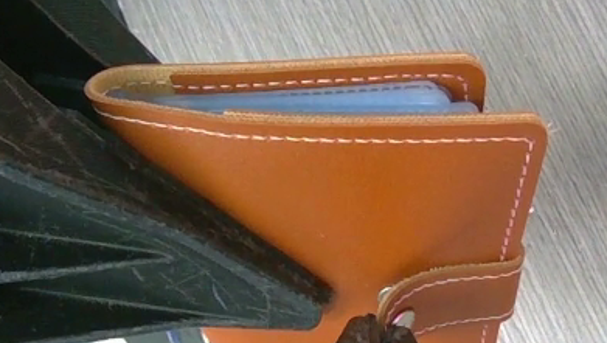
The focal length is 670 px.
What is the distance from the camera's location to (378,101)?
12.2 cm

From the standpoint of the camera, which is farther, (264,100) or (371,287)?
(371,287)

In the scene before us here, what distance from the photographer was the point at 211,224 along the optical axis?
13.5cm

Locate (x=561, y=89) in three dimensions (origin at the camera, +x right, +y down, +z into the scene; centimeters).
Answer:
(9.9, -3.2, 25.2)

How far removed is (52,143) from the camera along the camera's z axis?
118 mm

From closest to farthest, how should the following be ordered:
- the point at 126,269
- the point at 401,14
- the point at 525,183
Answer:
the point at 525,183
the point at 126,269
the point at 401,14

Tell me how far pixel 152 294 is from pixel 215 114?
0.163 feet

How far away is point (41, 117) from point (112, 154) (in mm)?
13

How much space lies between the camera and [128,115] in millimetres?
125

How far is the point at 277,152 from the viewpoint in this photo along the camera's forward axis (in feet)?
0.405

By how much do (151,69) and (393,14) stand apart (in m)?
0.191

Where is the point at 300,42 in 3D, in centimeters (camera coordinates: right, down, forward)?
(0.0, -6.1, 33.5)

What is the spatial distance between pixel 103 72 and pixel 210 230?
3.4 cm

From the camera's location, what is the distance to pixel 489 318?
5.77 inches

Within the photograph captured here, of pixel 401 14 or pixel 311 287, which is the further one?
pixel 401 14

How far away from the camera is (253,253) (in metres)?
0.139

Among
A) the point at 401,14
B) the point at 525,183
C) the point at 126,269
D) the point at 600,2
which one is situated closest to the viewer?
the point at 525,183

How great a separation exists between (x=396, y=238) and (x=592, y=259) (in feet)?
0.475

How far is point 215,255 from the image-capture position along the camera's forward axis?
135 millimetres

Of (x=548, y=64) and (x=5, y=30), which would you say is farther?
(x=548, y=64)

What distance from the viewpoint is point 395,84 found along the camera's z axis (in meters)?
0.123

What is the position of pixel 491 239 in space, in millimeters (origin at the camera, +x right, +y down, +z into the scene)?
(38, 14, 131)

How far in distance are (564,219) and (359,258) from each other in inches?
5.65
